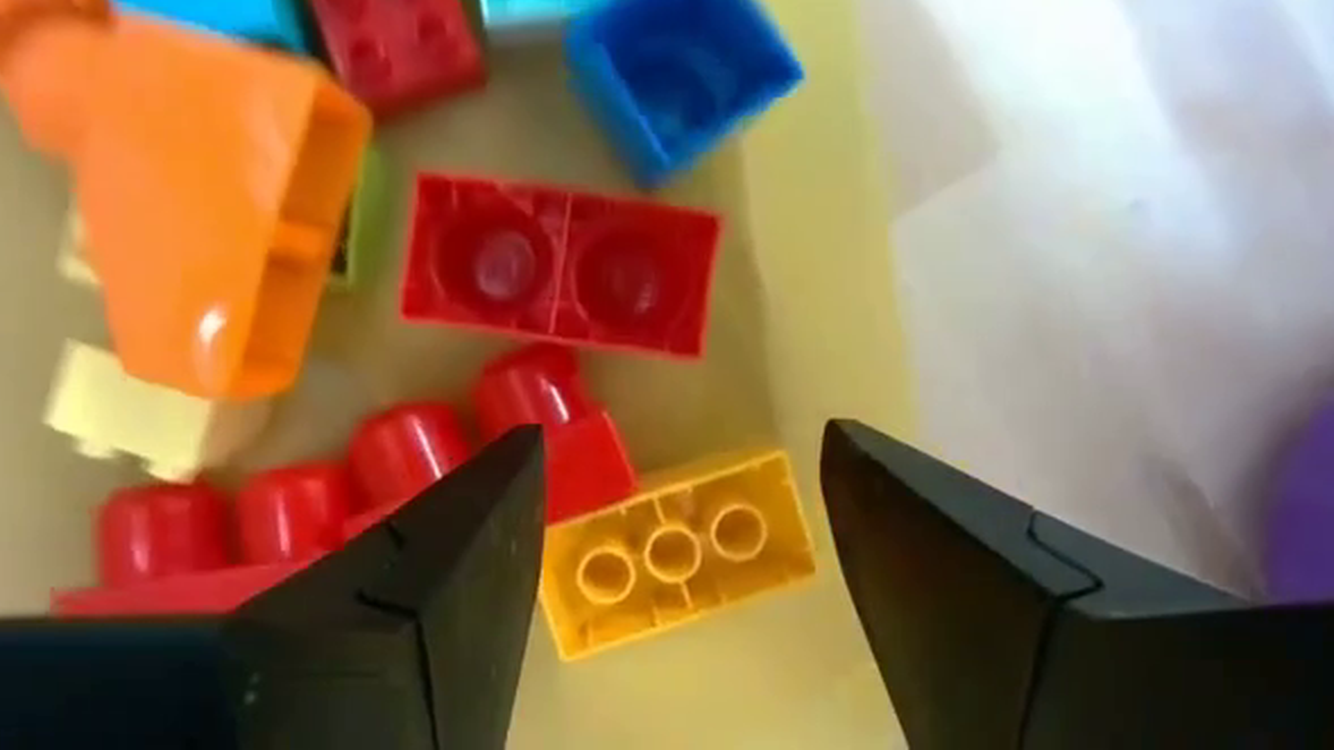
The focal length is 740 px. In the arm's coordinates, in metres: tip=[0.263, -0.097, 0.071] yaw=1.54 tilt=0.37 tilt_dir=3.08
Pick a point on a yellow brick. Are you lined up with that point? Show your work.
Yellow brick: at (669, 547)
Going straight down, the gripper lands at: (668, 416)
Error right in the picture ≈ 0.000 m
Error up in the picture ≈ -0.028 m
Picture right, in the arm's axes = (cos(yaw), sin(yaw)) = (cos(1.54), sin(1.54)) = (0.031, 1.000)
Picture up, in the arm's axes = (-sin(yaw), cos(yaw)) = (-1.000, 0.031)
Move = error right · picture right + error up · picture up = 0.000 · (0.031, 1.000) + (-0.028) · (-1.000, 0.031) = (0.028, -0.001) m
New position = tip + move = (0.263, -0.097) + (0.028, -0.001) = (0.291, -0.098) m
Distance to move = √(0.028² + (-0.001)²) = 0.028 m
Lined up (within 0.02 m)? 0.028 ≥ 0.02, so no
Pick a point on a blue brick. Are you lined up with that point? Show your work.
Blue brick: at (680, 60)
Going straight down, the gripper lands at: (668, 416)
Error right in the picture ≈ 0.001 m
Error up in the picture ≈ 0.081 m
Picture right, in the arm's axes = (cos(yaw), sin(yaw)) = (cos(1.54), sin(1.54)) = (0.031, 1.000)
Picture up, in the arm's axes = (-sin(yaw), cos(yaw)) = (-1.000, 0.031)
Move = error right · picture right + error up · picture up = 0.001 · (0.031, 1.000) + 0.081 · (-1.000, 0.031) = (-0.081, 0.004) m
New position = tip + move = (0.263, -0.097) + (-0.081, 0.004) = (0.182, -0.093) m
Distance to move = √((-0.081)² + 0.004²) = 0.081 m
Lined up (within 0.02 m)? 0.081 ≥ 0.02, so no
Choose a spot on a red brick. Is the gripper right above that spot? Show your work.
Red brick: at (562, 263)
Going straight down, the gripper lands at: (668, 416)
Error right in the picture ≈ -0.024 m
Error up in the picture ≈ 0.034 m
Picture right, in the arm's axes = (cos(yaw), sin(yaw)) = (cos(1.54), sin(1.54)) = (0.031, 1.000)
Picture up, in the arm's axes = (-sin(yaw), cos(yaw)) = (-1.000, 0.031)
Move = error right · picture right + error up · picture up = -0.024 · (0.031, 1.000) + 0.034 · (-1.000, 0.031) = (-0.035, -0.023) m
New position = tip + move = (0.263, -0.097) + (-0.035, -0.023) = (0.228, -0.120) m
Distance to move = √((-0.035)² + (-0.023)²) = 0.042 m
Lined up (within 0.02 m)? 0.042 ≥ 0.02, so no
